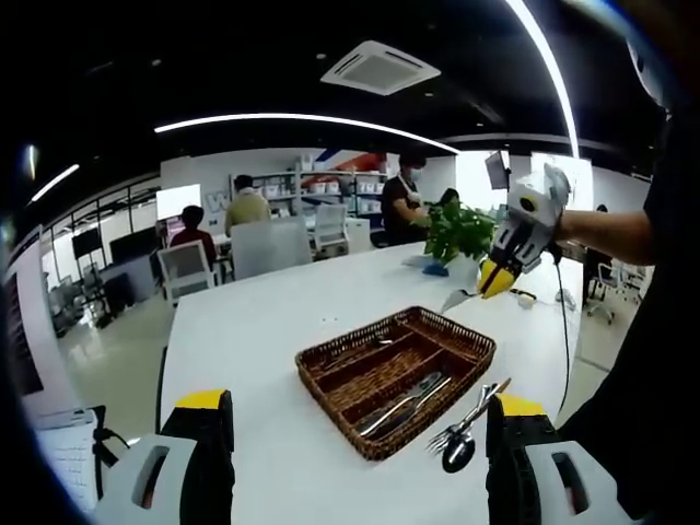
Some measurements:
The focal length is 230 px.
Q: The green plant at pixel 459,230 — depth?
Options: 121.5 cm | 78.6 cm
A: 78.6 cm
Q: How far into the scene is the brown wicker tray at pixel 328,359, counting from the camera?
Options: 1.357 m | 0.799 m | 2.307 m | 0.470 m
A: 0.470 m
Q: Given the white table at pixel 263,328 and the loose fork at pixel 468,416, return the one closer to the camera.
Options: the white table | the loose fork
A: the loose fork
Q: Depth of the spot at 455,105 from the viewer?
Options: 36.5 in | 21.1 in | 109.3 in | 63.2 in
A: 109.3 in
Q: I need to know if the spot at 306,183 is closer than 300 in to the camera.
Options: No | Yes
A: Yes
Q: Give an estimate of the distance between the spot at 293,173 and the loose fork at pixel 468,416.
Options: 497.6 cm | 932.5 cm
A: 497.6 cm
